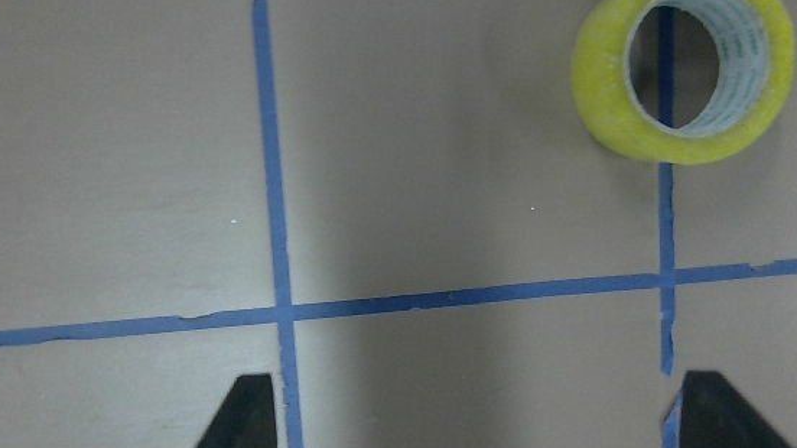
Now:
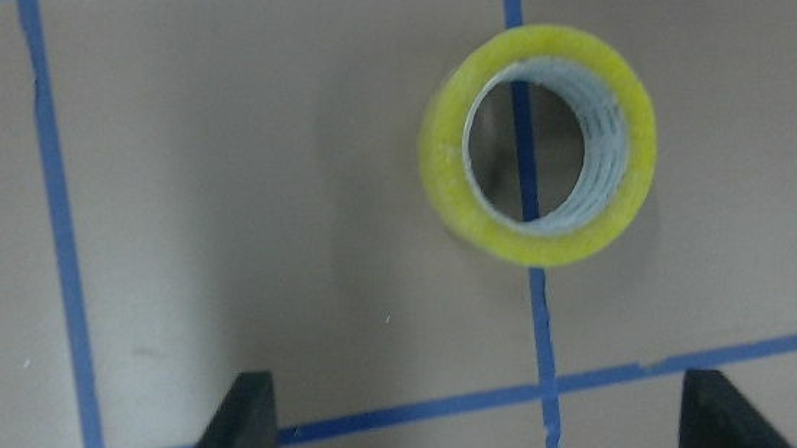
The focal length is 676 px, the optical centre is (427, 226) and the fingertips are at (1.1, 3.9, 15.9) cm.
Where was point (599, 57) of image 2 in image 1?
out of view
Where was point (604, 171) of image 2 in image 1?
[741, 87]
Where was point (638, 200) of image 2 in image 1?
[773, 113]
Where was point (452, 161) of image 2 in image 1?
[614, 67]
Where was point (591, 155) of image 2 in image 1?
[726, 75]
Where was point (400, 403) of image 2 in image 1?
[538, 281]
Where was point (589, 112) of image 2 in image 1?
[731, 36]
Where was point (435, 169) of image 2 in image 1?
[599, 74]
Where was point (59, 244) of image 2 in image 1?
[265, 125]
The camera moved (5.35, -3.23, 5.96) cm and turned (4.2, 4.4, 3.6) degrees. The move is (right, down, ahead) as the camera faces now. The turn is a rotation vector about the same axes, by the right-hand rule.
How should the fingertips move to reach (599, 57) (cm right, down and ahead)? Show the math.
Same point in image 1: out of view, so can't triangulate
Estimated depth ≈ 31.5 cm
Right of the camera = (x - centre x) * depth / focal length = (599 - 427) * 31.5 / 676 = 8.0 cm
Down from the camera = (y - centre y) * depth / focal length = (57 - 226) * 31.5 / 676 = -7.9 cm
Offset = (right, down, depth) - fingertips = (8.0, -7.9, 31.5) - (1.1, 3.9, 15.9) = (6.9, -11.8, 15.6) cm
Between the fingers? no
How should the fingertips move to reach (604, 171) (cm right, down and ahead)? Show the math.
Same point in image 1: (741, 87)
Lens distortion: small
Without the rotation = (741, 87) rotated by (-4.2, -4.4, -3.6) degrees = (669, 125)
Shift in x = 669 - 604 = 65 px
Pixels from centre = 669 - 427 = 242 px
Depth = (focal length * move right - pixels from centre * move ahead) / shift = (676 * 5.35 - 242 * 5.96) / 65 = (3616.6 - 1442.32) / 65 = 2174.28 / 65 = 33.5 cm
Right of the camera = (x - centre x) * depth / focal length = (604 - 427) * 33.5 / 676 = 8.8 cm
Down from the camera = (y - centre y) * depth / focal length = (171 - 226) * 33.5 / 676 = -2.7 cm
Offset = (right, down, depth) - fingertips = (8.8, -2.7, 33.5) - (1.1, 3.9, 15.9) = (7.7, -6.6, 17.6) cm
Between the fingers? no
